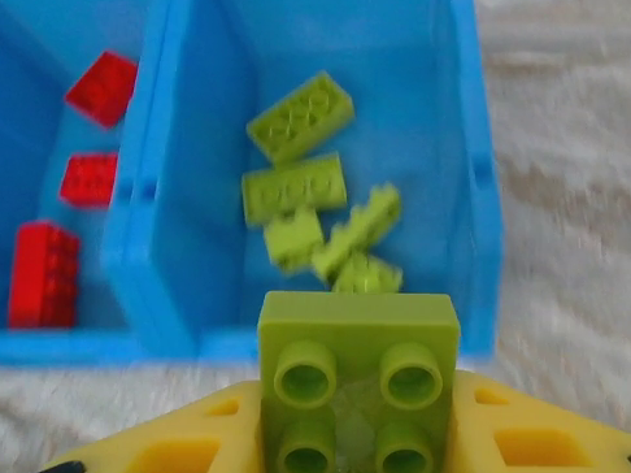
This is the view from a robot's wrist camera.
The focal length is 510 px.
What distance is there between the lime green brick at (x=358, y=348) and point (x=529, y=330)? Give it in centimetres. 23.1 centimetres.
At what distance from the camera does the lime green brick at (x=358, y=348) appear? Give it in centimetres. 8.1 centimetres.
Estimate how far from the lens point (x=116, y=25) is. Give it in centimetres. 34.8 centimetres.
